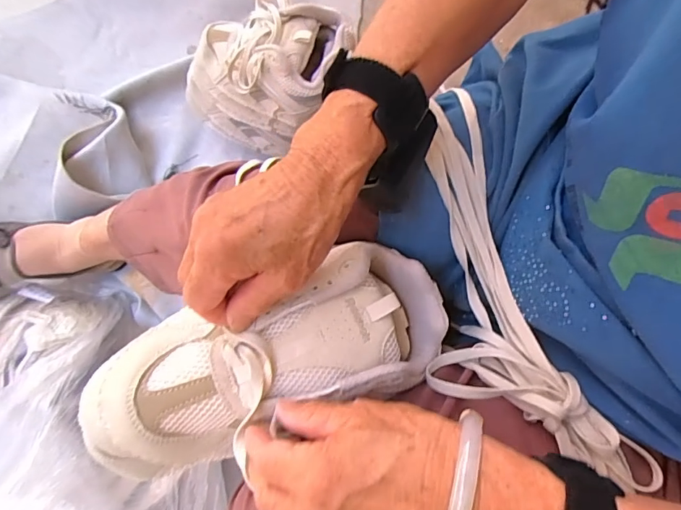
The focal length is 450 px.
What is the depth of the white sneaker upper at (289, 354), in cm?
30.1
